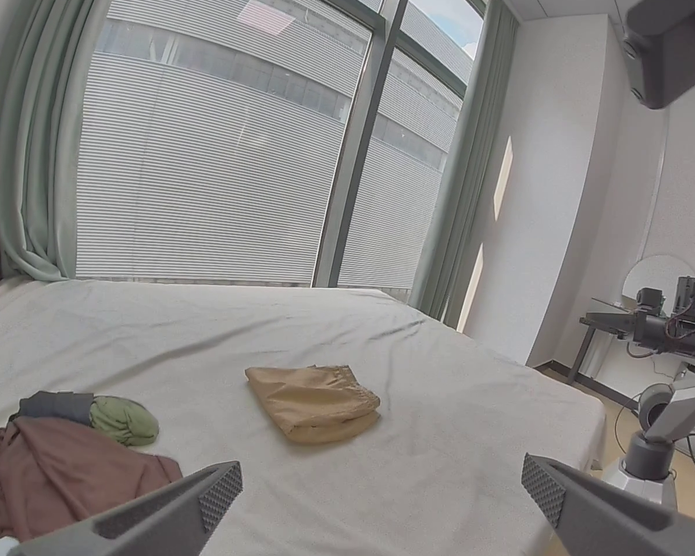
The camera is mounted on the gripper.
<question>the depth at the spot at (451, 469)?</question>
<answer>0.50 m</answer>
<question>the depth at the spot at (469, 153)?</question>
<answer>2.02 m</answer>
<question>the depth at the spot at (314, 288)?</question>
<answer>1.86 m</answer>
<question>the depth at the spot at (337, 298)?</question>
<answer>1.57 m</answer>
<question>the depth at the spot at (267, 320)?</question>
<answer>1.07 m</answer>
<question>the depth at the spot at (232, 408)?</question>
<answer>0.57 m</answer>
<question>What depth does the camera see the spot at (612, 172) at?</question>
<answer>1.96 m</answer>
